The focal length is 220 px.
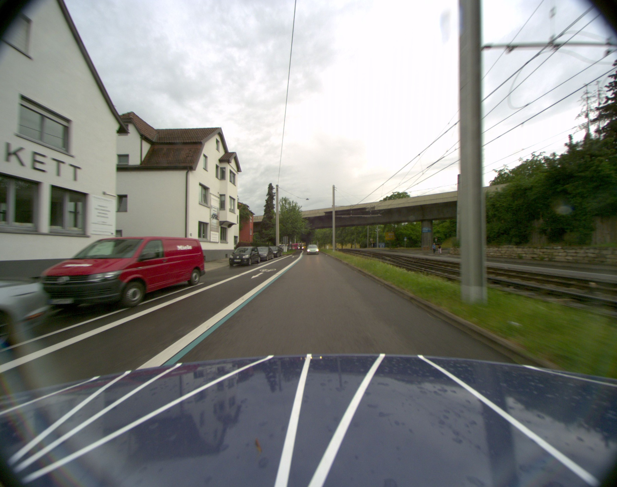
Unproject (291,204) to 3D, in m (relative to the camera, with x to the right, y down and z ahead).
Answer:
(-3.27, -7.38, 38.42)

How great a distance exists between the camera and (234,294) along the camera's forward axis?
24.6ft

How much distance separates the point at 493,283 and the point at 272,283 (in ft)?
28.6

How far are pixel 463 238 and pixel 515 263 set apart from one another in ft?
61.6

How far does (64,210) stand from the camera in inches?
410

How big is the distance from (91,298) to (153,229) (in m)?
13.8

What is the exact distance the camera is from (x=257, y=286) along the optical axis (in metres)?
8.96

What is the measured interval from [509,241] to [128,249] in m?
31.8

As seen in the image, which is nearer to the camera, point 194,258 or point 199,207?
point 194,258

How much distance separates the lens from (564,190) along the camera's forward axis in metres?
18.1

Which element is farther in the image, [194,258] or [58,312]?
[194,258]

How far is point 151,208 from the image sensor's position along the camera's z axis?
54.3 ft

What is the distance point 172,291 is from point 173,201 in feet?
35.4

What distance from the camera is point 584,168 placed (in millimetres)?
16507

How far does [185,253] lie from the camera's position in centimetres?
819

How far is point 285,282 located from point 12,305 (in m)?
7.13

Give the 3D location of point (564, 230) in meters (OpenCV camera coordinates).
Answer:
(22.18, -1.34, 18.86)

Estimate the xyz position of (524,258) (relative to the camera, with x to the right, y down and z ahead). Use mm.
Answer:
(20487, 1202, 20647)

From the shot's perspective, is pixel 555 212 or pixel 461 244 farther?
pixel 555 212

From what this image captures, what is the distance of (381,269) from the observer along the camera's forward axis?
10618 millimetres

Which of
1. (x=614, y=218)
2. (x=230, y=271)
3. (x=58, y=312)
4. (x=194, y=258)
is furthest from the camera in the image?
(x=614, y=218)

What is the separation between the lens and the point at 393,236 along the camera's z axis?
5644 centimetres

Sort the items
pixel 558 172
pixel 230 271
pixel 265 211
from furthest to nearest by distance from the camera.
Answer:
pixel 265 211, pixel 558 172, pixel 230 271
